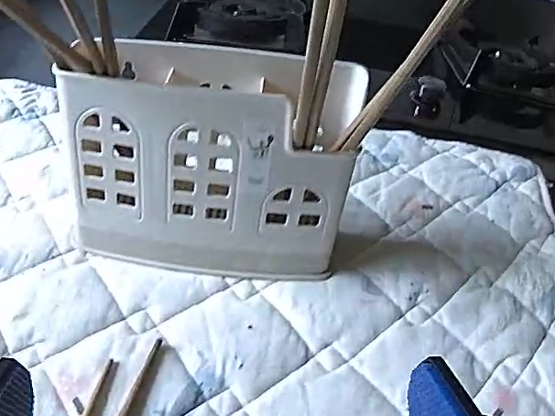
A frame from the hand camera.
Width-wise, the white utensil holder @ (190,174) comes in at 18.4 centimetres.
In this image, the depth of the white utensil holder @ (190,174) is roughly 35.5 centimetres.
